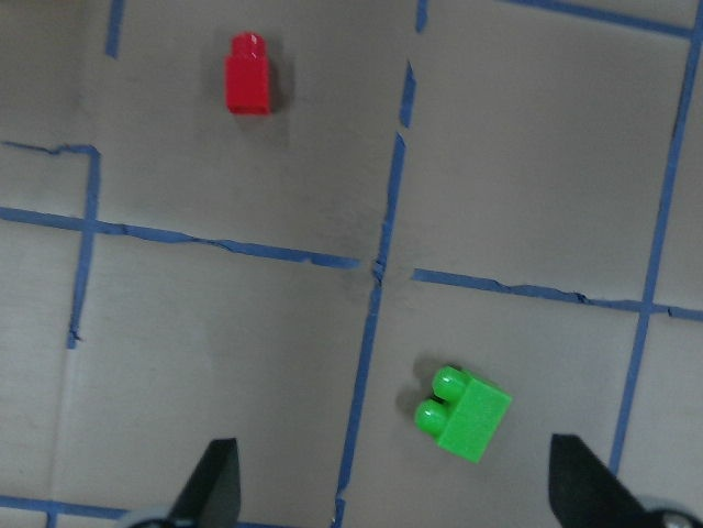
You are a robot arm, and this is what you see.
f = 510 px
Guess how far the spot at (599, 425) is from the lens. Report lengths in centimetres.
45.5 centimetres
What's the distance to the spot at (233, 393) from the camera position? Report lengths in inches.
16.9 inches
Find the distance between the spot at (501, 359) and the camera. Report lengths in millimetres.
443 millimetres
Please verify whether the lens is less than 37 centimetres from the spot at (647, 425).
no
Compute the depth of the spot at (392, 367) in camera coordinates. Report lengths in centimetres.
43.7 centimetres
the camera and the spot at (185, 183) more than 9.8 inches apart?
yes
